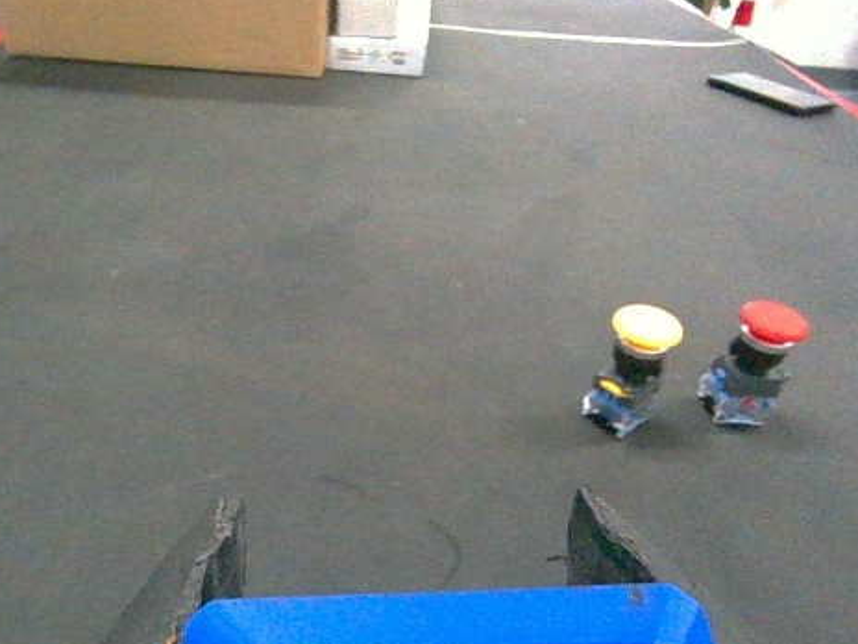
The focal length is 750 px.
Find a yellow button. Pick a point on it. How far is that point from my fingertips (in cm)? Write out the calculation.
Where the fingertips would meet: at (406, 534), depth ≈ 10.0 cm
Yellow button: at (648, 328), depth ≈ 44.1 cm
Forward = object depth − fingertip depth = 44.1 − 10.0 = 34.1 cm
Right of the fingertips ≈ 17.2 cm
Down from the fingertips ≈ -4.5 cm
Distance = √(forward² + right² + down²) = √(34.1² + 17.2² + (-4.5)²) = 38.5 cm
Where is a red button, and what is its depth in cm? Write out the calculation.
Pixel: (775, 322)
Edge pixels: (742, 322), (808, 322)
Size in pixels = 808 − 742 = 66 px
Physical size ≈ 4.0 cm
Distance from the camera = focal length × physical size ÷ size in pixels = 750 × 4.0 ÷ 66 = 45.5 cm
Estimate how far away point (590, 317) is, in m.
0.594
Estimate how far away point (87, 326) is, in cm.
55.3
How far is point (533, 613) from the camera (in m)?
0.066
